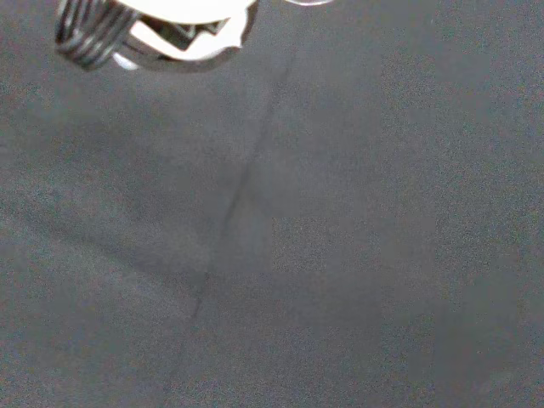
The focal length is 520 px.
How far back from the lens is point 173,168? Maybe 30.0 centimetres.
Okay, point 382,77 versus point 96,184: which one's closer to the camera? The closer one is point 96,184.
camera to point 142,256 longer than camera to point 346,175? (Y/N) N
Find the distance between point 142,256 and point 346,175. It comes to 14.5 centimetres.
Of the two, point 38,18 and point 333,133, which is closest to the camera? Point 38,18 is closer to the camera.
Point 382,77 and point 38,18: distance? Looks like 23.1 centimetres.
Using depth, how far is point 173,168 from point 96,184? 4.4 centimetres or so.
